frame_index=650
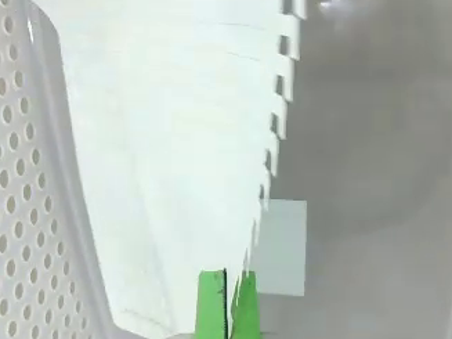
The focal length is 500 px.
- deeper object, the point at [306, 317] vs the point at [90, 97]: The point at [306, 317]
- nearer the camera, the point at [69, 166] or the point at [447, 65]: The point at [447, 65]
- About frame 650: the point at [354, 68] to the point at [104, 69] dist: 4 in
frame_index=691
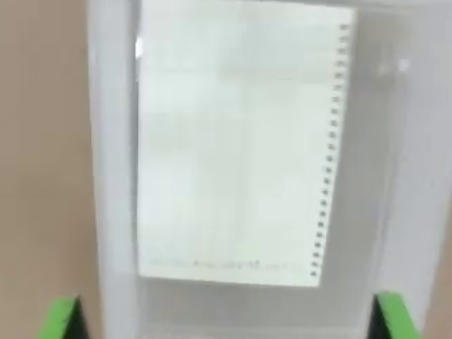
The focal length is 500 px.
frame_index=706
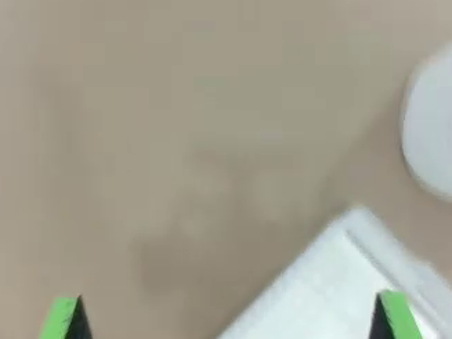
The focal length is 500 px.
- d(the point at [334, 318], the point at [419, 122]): 7 in
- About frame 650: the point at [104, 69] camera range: 7 in
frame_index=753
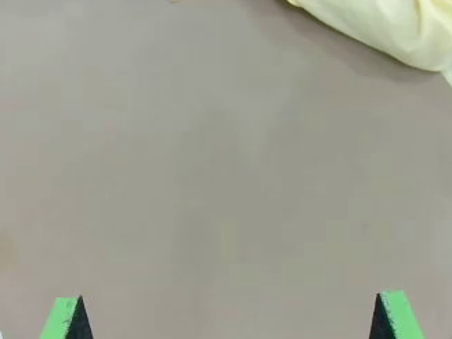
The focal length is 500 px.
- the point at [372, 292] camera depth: 19 in
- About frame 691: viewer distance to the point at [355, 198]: 14 in
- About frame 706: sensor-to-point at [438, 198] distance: 17 in
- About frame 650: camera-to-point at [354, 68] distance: 7 in
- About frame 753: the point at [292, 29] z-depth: 24 in
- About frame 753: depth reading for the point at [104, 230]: 20 in
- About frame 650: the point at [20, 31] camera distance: 8 in
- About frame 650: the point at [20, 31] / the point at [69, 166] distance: 3 in
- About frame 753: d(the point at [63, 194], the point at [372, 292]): 13 in
